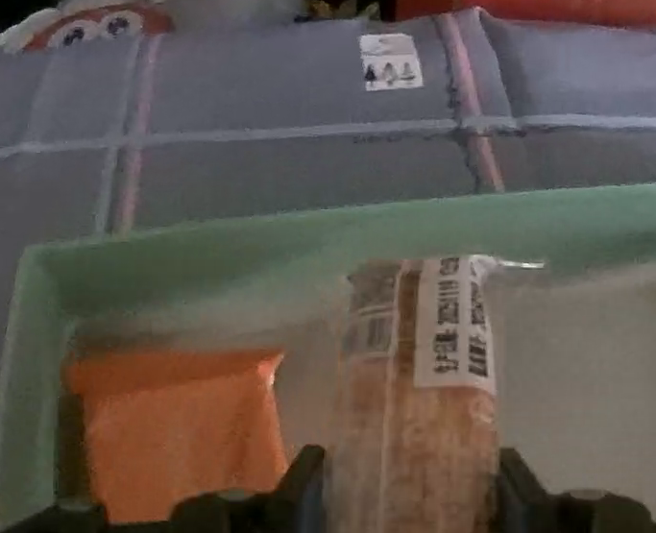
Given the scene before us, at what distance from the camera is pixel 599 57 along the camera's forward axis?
345 mm

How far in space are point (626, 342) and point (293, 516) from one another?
6.93 inches

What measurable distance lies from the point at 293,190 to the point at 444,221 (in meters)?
0.10

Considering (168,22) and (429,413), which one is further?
(168,22)

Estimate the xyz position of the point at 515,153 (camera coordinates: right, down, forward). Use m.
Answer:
(0.082, -0.051, 0.306)

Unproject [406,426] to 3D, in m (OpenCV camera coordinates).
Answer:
(0.015, 0.032, 0.137)

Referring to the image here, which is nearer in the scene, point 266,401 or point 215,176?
point 266,401

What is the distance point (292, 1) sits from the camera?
2.323 feet

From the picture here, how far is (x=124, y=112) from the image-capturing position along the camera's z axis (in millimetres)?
325

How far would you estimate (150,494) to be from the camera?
19.2 cm

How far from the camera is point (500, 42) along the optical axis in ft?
1.14

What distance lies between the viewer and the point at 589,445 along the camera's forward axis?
217 millimetres

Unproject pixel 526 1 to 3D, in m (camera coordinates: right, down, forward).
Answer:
(0.130, -0.180, 0.443)

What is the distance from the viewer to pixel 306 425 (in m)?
0.22

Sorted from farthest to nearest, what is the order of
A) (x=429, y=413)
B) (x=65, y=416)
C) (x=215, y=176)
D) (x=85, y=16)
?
(x=85, y=16)
(x=215, y=176)
(x=65, y=416)
(x=429, y=413)

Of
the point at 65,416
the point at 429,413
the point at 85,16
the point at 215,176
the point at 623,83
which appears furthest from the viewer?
the point at 85,16

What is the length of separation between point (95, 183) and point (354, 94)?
12.5cm

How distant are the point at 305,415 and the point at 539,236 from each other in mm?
94

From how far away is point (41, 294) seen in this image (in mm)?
206

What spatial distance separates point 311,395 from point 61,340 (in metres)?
0.08

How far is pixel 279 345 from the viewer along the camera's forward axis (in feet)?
0.75

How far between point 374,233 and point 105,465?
0.11m

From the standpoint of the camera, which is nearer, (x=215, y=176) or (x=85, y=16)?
(x=215, y=176)
